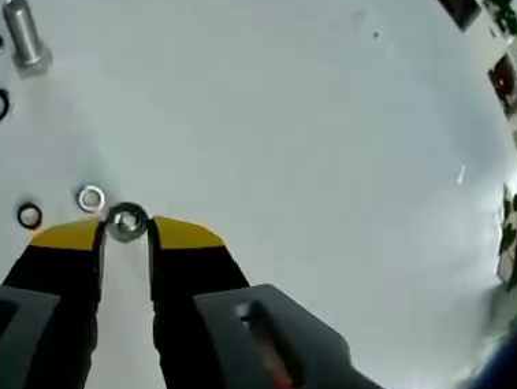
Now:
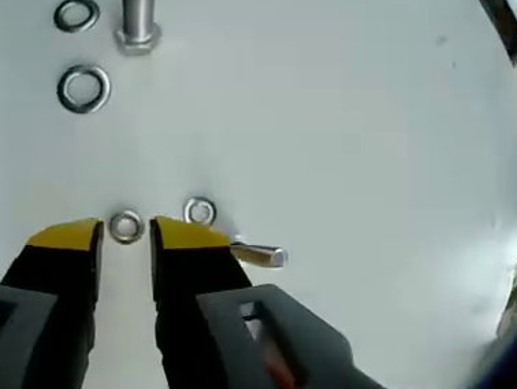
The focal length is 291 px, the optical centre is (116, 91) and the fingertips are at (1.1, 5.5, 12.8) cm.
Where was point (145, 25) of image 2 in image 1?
[33, 49]
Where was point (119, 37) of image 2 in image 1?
[17, 62]
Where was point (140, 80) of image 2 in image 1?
[36, 94]
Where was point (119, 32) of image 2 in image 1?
[16, 57]
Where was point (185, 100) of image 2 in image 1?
[74, 107]
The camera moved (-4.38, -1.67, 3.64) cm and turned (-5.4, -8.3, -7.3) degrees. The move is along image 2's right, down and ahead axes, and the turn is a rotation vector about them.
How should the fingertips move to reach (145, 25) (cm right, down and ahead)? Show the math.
Match in image 1: (33, 49)
Lens distortion: too large to triangulate
Depth by eye: about 17.9 cm
Right of the camera = (x - centre x) * depth / focal length = (145 - 116) * 17.9 / 291 = 1.8 cm
Down from the camera = (y - centre y) * depth / focal length = (25 - 91) * 17.9 / 291 = -4.1 cm
Offset = (right, down, depth) - fingertips = (1.8, -4.1, 17.9) - (1.1, 5.5, 12.8) = (0.7, -9.6, 5.1) cm
Would closing now pinch that exact spot? no
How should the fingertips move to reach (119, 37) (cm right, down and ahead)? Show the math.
Match in image 1: (17, 62)
Lens distortion: too large to triangulate
Depth by eye: about 19.5 cm
Right of the camera = (x - centre x) * depth / focal length = (119 - 116) * 19.5 / 291 = 0.2 cm
Down from the camera = (y - centre y) * depth / focal length = (37 - 91) * 19.5 / 291 = -3.6 cm
Offset = (right, down, depth) - fingertips = (0.2, -3.6, 19.5) - (1.1, 5.5, 12.8) = (-0.9, -9.1, 6.7) cm
Would closing now pinch that exact spot? no
